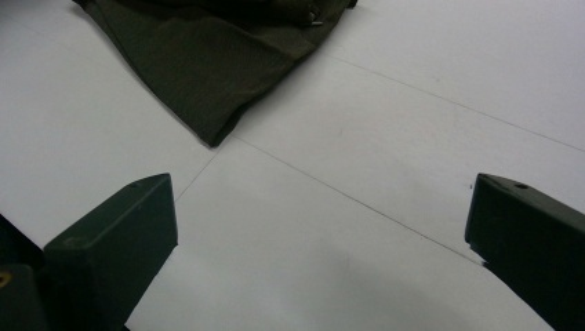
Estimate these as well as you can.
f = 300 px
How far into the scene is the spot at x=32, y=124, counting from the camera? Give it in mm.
I'd estimate 198 mm.
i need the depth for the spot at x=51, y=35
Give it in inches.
9.7 in, roughly.
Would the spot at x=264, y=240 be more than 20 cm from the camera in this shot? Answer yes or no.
no
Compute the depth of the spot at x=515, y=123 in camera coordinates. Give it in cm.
The depth is 18.2 cm.
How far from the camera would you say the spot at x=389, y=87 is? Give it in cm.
Roughly 20.0 cm from the viewpoint.
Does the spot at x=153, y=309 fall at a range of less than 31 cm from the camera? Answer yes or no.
yes
